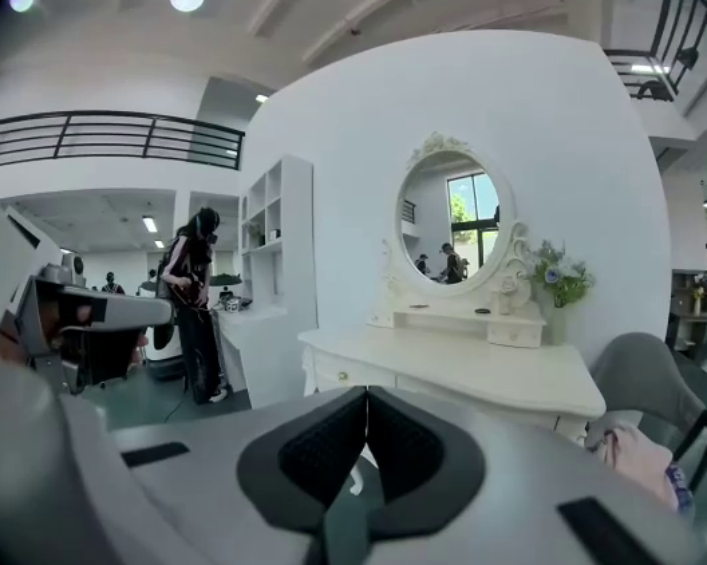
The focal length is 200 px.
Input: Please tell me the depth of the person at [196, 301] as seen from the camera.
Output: 1.319 m.
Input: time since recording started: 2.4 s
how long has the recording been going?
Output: it's been going for 2.4 seconds.
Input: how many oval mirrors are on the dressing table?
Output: there's one oval mirror.
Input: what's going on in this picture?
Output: a gripper is facing a white dressing table with an oval mirror and a vase of flowers, in a big bright room with someone standing by a white shelf unit on the left.
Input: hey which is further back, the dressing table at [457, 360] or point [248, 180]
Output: Point [248, 180].
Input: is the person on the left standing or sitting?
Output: standing up
